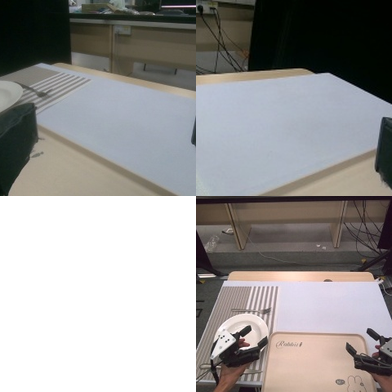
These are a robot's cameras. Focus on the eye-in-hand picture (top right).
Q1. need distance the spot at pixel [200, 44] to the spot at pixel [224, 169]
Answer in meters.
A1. 1.567 m

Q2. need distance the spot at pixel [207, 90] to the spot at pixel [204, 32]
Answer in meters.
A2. 1.335 m

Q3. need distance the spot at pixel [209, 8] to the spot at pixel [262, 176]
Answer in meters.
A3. 1.571 m

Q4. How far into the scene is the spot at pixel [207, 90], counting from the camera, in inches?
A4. 18.8 in

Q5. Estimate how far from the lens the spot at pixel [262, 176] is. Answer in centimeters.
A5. 29.9 cm

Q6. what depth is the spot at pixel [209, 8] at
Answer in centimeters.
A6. 161.9 cm

